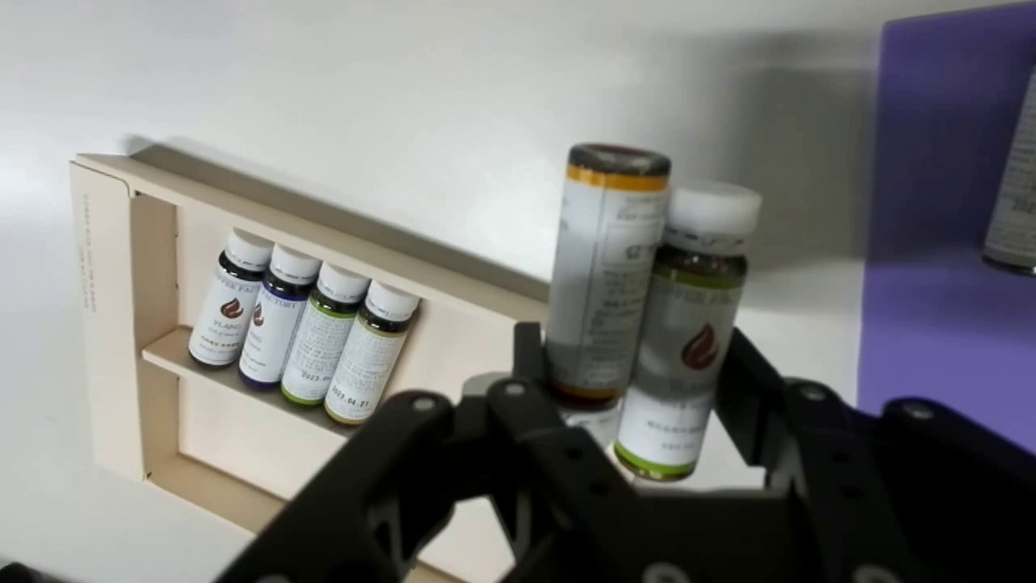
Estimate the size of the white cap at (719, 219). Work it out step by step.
Physical span ~ 2.1 cm
Edge pixels: (669, 211), (756, 225)
Span in pixels = sqrt((756 - 669)**2 + (225 - 211)**2) = 88 px
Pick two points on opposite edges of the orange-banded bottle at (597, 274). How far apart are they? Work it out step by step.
Physical span ~ 2.3 cm
Edge pixels: (553, 268), (648, 281)
Span in pixels = sqrt((648 - 553)**2 + (281 - 268)**2) = 96 px
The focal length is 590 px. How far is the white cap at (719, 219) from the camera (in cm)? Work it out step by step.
Distance from the camera = focal length * physical span / span in pixels = 590 * 2.1 / 88 = 14.1 cm
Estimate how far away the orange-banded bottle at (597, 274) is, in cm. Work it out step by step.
Distance from the camera = focal length * physical span / span in pixels = 590 * 2.3 / 96 = 14.1 cm
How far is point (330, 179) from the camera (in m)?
0.265
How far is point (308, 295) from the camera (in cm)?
27.0
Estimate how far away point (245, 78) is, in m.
0.261
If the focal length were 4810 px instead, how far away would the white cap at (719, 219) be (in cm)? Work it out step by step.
Distance from the camera = focal length * physical span / span in pixels = 4810 * 2.1 / 88 = 114.8 cm
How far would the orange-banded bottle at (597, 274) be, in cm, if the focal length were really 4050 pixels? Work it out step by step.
Distance from the camera = focal length * physical span / span in pixels = 4050 * 2.3 / 96 = 97.0 cm
